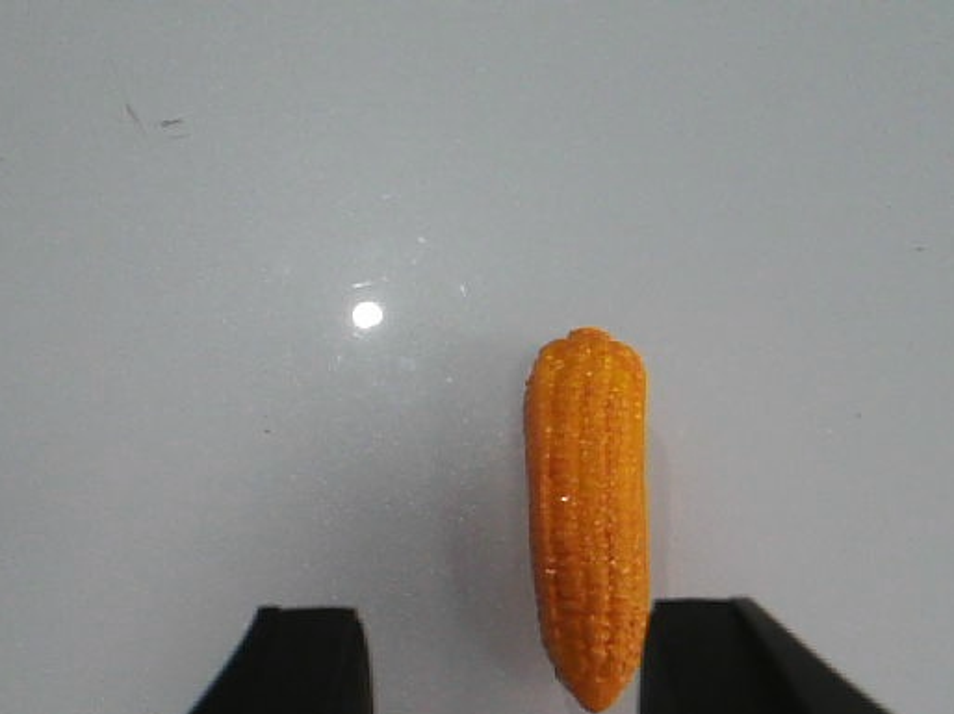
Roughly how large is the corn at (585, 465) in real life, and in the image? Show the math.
Actual size ≈ 13.7 cm
Endpoints: (583, 329), (591, 711)
Apparent size = √((591 - 583)² + (711 - 329)²) = 382 px
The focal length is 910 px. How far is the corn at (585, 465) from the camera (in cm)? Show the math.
Depth = focal length × actual size / apparent size = 910 × 13.7 / 382 = 32.6 cm
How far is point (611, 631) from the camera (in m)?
0.303
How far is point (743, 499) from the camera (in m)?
0.354
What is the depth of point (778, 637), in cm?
10.1
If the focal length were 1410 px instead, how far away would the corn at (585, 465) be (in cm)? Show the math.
Depth = focal length × actual size / apparent size = 1410 × 13.7 / 382 = 50.6 cm
